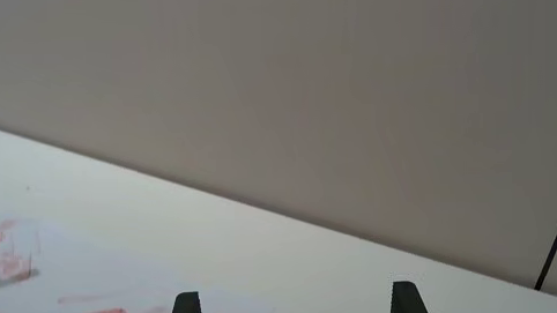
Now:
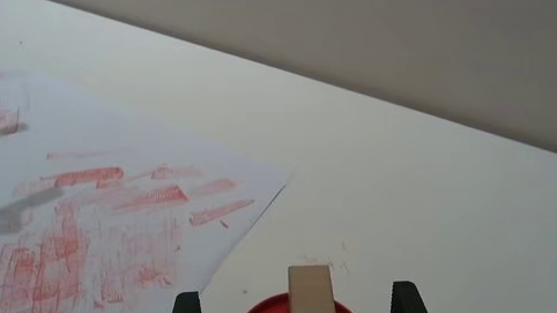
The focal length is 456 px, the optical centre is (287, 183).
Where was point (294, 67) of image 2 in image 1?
[270, 205]
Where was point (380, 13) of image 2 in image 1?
[340, 164]
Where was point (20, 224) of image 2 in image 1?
out of view
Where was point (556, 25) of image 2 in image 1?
[479, 175]
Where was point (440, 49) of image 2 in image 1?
[391, 192]
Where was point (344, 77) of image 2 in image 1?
[314, 214]
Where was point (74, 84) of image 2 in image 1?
[79, 229]
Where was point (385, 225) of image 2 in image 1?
out of view
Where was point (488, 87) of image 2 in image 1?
[433, 221]
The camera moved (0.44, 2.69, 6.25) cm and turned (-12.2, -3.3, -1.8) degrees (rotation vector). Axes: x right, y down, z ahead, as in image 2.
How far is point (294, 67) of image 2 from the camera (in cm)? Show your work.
Same point in image 1: (270, 205)
Lens distortion: small
With the camera's turn undone = (270, 205) rotated by (12.2, 3.3, 1.8) degrees = (297, 107)
Shift in y = 107 − 67 = 40 px
Pixels from centre = 107 − 183 = -76 px
Depth = (focal length × move down − pixels from centre × move ahead) ÷ shift = (456 × 2.69 − (-76) × 6.25) ÷ 40 = (1226.64 − (-475)) ÷ 40 = 1701.64 ÷ 40 = 42.5 cm
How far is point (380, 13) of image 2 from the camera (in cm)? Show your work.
Same point in image 1: (340, 164)
Lens distortion: small
With the camera's turn undone = (340, 164) rotated by (12.2, 3.3, 1.8) degrees = (371, 66)
Shift in y = 66 − 13 = 53 px
Pixels from centre = 66 − 183 = -117 px
Depth = (focal length × move down − pixels from centre × move ahead) ÷ shift = (456 × 2.69 − (-117) × 6.25) ÷ 53 = (1226.64 − (-731.25)) ÷ 53 = 1957.89 ÷ 53 = 36.9 cm
